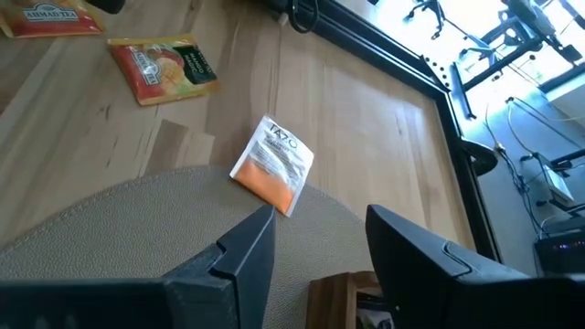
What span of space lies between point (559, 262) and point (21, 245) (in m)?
2.98

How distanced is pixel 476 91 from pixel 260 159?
3.44m

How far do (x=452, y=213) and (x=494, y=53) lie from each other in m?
3.46

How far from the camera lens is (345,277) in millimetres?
214

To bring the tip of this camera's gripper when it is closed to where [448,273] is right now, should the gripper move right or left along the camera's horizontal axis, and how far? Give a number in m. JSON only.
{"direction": "right", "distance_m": 0.020}

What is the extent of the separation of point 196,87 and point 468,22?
3.80 meters

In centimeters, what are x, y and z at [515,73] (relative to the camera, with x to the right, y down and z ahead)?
(271.5, -114.8, 369.4)

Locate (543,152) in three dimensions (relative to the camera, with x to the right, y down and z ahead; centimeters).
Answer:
(269.8, -14.0, 324.3)

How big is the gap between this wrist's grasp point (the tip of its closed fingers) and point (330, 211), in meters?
0.18

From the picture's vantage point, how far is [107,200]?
7.62 inches

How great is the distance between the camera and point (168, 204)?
21.3cm

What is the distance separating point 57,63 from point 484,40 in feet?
12.94

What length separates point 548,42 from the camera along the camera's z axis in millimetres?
2200

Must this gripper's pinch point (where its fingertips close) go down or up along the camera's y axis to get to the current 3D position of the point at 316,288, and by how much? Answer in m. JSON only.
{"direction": "down", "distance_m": 0.081}

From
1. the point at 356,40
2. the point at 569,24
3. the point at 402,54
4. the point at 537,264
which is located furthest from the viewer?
the point at 569,24

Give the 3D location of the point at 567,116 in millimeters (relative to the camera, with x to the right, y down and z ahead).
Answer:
(3674, -662, 4028)

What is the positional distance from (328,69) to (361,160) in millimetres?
133

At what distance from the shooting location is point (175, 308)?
35 mm

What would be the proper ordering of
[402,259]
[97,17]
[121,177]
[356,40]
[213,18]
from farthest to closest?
1. [356,40]
2. [213,18]
3. [97,17]
4. [121,177]
5. [402,259]

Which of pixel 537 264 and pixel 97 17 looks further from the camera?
pixel 537 264

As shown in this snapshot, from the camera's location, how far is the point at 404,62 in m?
0.51

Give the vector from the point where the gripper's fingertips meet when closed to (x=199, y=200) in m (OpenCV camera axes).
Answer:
(-0.087, 0.009, 0.118)

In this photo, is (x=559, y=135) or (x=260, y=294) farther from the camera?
(x=559, y=135)

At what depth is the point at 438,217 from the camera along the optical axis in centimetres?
38.2

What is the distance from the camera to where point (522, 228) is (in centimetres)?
234.2

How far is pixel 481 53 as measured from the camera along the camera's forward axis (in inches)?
124.90
